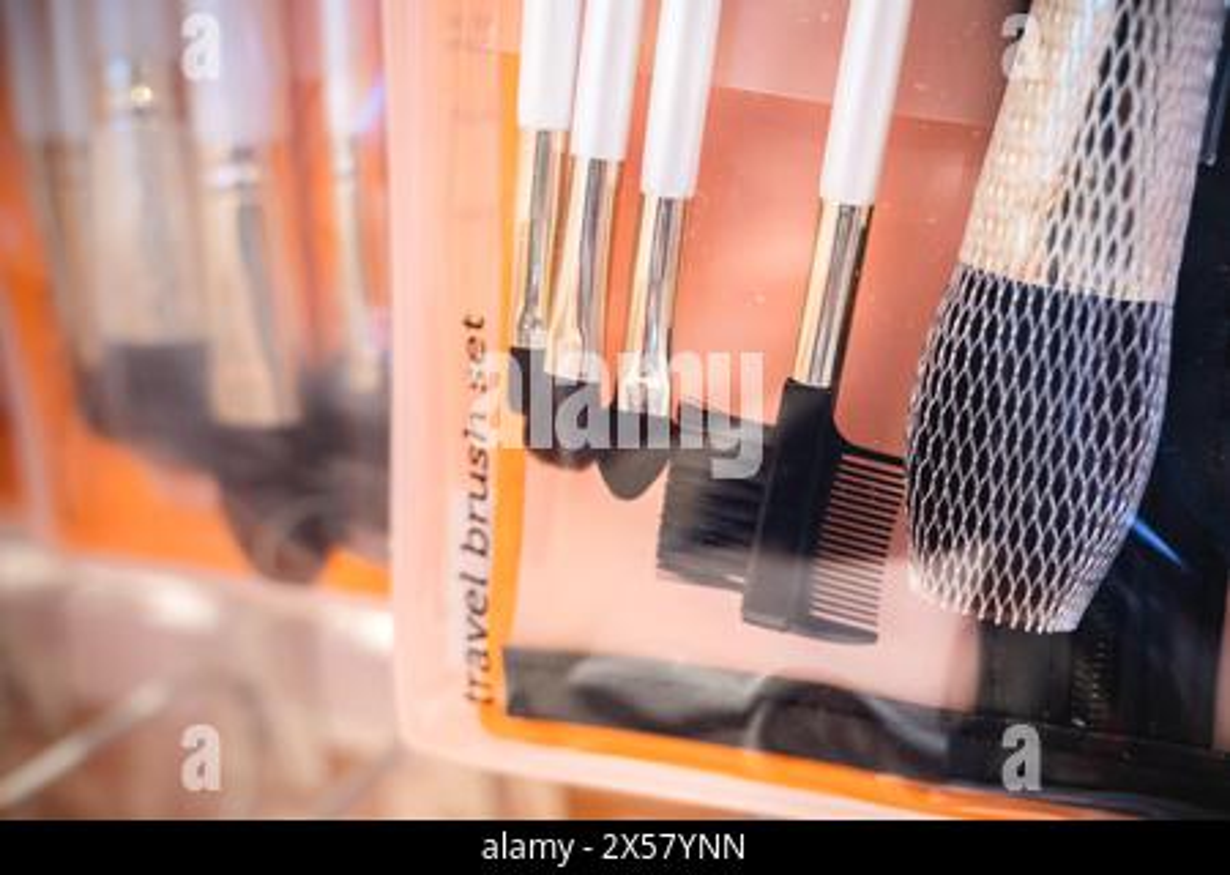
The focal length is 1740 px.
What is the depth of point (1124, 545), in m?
0.201
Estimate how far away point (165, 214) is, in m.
0.260
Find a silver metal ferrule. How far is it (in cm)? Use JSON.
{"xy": [143, 211], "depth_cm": 26.1}
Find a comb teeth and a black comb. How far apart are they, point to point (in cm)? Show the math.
Comb teeth: at (856, 542), depth ≈ 21.1 cm
Black comb: at (821, 526), depth ≈ 21.1 cm
Gap across the image ≈ 0.5 cm
Depth gap = 21.1 − 21.1 = 0.0 cm
Distance = √(gap across the image² + depth gap²) = √(0.5² + 0.0²) = 0.5 cm
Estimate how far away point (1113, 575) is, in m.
0.203
